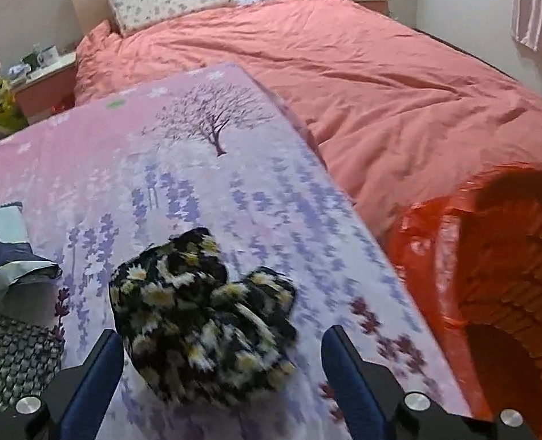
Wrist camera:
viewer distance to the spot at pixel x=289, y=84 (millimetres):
932
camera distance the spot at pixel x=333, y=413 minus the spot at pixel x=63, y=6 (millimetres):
-1387
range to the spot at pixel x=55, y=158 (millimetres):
278
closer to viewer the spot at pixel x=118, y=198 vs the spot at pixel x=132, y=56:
spot at pixel x=118, y=198
